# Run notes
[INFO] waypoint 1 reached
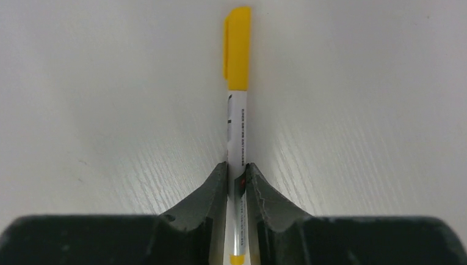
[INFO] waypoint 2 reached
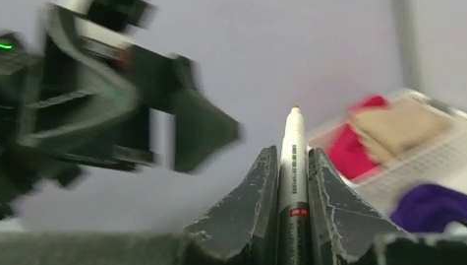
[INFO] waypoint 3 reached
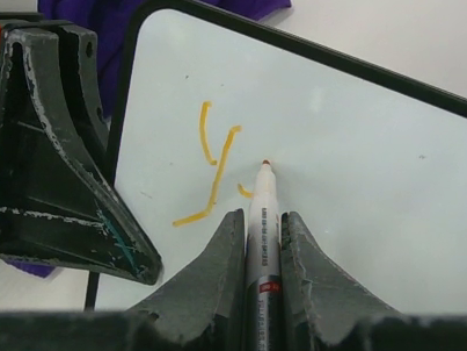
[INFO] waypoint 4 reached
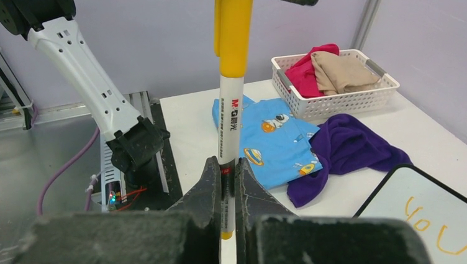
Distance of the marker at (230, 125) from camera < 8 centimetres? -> nope
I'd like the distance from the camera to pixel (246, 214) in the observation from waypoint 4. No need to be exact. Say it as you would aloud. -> seven centimetres
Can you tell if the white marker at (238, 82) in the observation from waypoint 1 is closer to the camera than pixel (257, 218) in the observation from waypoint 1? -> nope
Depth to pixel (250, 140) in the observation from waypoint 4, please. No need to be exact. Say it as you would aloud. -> sixty-three centimetres
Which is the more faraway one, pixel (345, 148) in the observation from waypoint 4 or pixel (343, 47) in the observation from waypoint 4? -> pixel (343, 47) in the observation from waypoint 4
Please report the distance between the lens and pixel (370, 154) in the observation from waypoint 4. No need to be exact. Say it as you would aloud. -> sixty centimetres
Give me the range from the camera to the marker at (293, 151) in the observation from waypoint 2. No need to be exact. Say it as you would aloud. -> fifteen centimetres
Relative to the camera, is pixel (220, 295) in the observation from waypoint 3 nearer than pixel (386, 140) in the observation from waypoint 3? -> yep
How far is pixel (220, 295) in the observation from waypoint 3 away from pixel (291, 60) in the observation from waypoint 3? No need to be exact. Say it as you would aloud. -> eleven centimetres
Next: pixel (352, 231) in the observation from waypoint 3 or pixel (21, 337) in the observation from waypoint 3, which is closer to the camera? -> pixel (21, 337) in the observation from waypoint 3
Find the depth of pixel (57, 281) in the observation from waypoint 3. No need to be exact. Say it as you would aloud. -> thirty-three centimetres
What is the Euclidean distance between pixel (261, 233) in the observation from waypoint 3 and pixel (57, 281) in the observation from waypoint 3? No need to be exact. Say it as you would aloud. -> twenty-four centimetres
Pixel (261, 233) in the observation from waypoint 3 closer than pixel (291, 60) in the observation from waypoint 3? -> yep
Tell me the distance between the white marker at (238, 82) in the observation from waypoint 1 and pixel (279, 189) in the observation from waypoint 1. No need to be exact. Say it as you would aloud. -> seven centimetres
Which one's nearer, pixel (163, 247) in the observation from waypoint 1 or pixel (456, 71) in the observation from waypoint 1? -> pixel (163, 247) in the observation from waypoint 1
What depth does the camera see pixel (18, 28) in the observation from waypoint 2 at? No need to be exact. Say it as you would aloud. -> seventy centimetres
